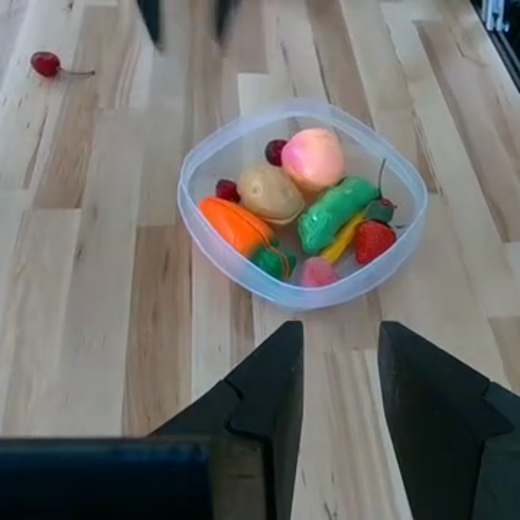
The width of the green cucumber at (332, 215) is 2.9 centimeters.
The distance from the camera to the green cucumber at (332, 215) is 35.3 centimeters.
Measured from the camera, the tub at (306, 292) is 32.4 centimeters away.
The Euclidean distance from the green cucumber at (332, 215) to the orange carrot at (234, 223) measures 7.3 centimeters.
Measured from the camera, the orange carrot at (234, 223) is 33.9 centimeters away.
